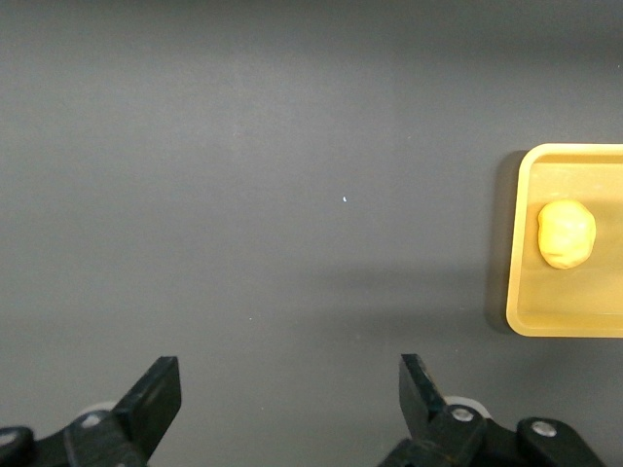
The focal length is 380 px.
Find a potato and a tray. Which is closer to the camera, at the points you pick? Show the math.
Potato: at (565, 234), depth ≈ 48.1 cm
Tray: at (565, 315), depth ≈ 54.3 cm
Depths: 48.1 < 54.3
Closer: potato
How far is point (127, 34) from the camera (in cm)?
50.0
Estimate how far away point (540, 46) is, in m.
0.495
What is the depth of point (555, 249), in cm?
48.8
